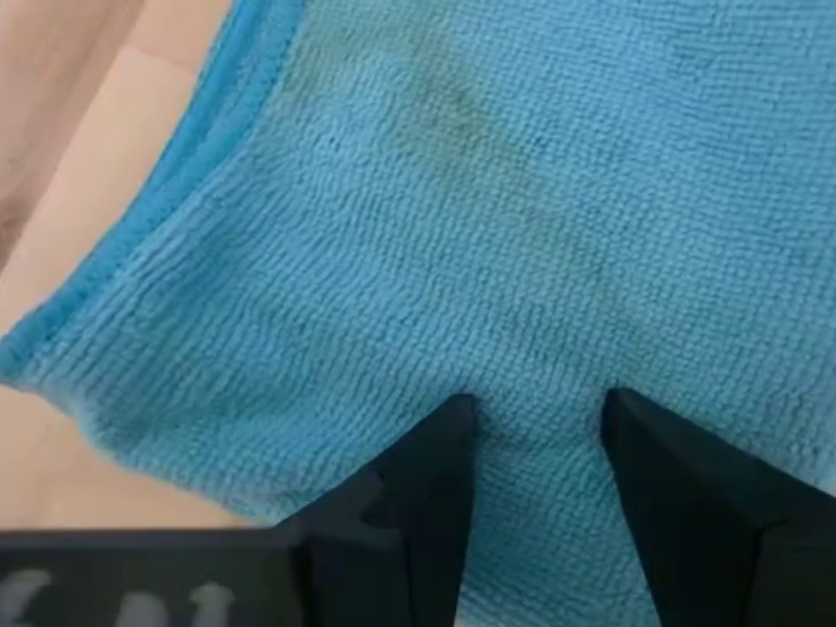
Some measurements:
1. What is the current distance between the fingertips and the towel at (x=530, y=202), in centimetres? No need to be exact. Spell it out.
Four centimetres
